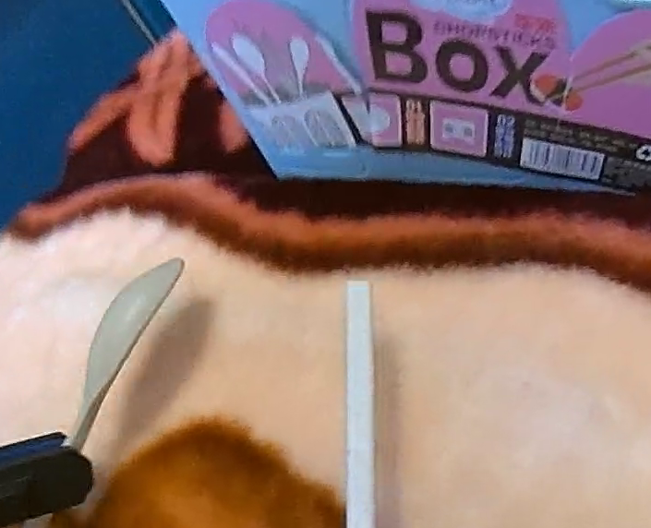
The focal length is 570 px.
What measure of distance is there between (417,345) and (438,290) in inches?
0.77

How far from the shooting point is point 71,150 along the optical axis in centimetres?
37.8

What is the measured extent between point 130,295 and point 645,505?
15.8cm

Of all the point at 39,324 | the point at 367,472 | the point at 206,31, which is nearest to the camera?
the point at 367,472

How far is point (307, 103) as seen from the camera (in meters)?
0.197

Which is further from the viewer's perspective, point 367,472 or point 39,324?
point 39,324

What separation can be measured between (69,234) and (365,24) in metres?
0.202

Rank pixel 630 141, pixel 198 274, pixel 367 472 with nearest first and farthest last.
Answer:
pixel 367 472 < pixel 630 141 < pixel 198 274

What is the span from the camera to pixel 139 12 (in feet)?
2.233

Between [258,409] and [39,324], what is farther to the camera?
[39,324]

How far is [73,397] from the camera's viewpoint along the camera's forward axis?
0.668 feet

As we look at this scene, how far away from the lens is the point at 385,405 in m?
0.146

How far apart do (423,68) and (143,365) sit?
137 mm

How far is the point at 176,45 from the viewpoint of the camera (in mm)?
420

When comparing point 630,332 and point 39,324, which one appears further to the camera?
point 39,324

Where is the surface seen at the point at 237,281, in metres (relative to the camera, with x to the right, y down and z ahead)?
(-0.031, 0.006, 0.202)

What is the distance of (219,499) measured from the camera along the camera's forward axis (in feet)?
0.484

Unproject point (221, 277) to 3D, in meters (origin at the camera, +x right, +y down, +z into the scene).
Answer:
(-0.038, 0.004, 0.207)

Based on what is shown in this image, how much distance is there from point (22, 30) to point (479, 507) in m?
0.728

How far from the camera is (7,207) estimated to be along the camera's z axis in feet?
2.216

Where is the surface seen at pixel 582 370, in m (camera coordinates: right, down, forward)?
(0.064, 0.024, 0.130)

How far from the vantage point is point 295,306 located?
0.182 m

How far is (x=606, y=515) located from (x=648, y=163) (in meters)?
0.109
